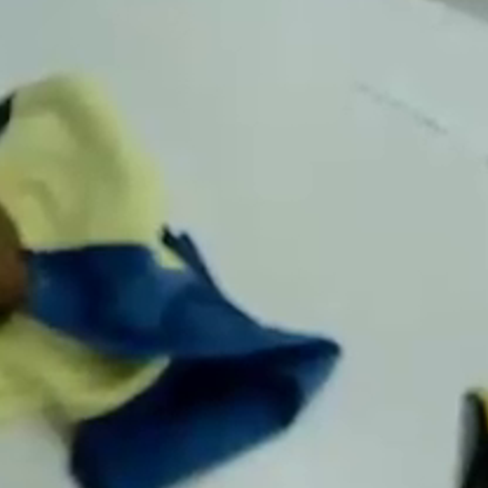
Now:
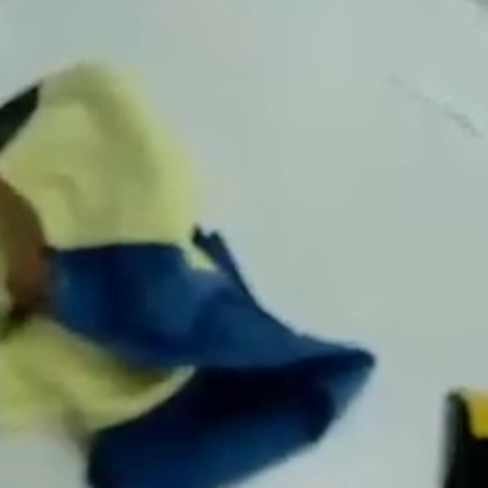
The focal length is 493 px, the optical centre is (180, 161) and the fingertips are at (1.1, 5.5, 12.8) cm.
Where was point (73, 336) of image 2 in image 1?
[53, 332]
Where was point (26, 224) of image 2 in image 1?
[4, 229]
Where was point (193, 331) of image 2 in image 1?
[162, 326]
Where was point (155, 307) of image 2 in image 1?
[126, 305]
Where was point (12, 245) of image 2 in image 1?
out of view
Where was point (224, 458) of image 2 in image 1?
[197, 446]
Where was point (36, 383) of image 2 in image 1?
[18, 379]
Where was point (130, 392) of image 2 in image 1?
[107, 385]
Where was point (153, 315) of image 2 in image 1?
[125, 312]
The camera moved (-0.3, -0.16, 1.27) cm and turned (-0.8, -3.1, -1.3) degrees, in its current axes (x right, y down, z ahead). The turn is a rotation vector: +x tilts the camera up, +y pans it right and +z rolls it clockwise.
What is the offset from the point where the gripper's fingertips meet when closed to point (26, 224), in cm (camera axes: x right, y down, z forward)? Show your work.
Match in image 1: (4, 229)
Lens distortion: too large to triangulate
Depth: about 23.0 cm
Right of the camera: about -7.4 cm
Down from the camera: about 3.0 cm
From the fingertips = (right, down, depth) - fingertips = (-7.4, 3.0, 23.0) - (1.1, 5.5, 12.8) = (-8.5, -2.5, 10.2) cm
Would closing now pinch that exact spot? no
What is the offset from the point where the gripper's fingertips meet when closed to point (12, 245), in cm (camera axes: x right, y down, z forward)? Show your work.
Match in image 1: out of view, so can't triangulate
Depth: about 21.6 cm
Right of the camera: about -7.7 cm
Down from the camera: about 3.9 cm
From the fingertips = (right, down, depth) - fingertips = (-7.7, 3.9, 21.6) - (1.1, 5.5, 12.8) = (-8.8, -1.6, 8.8) cm
Would closing now pinch that exact spot? no
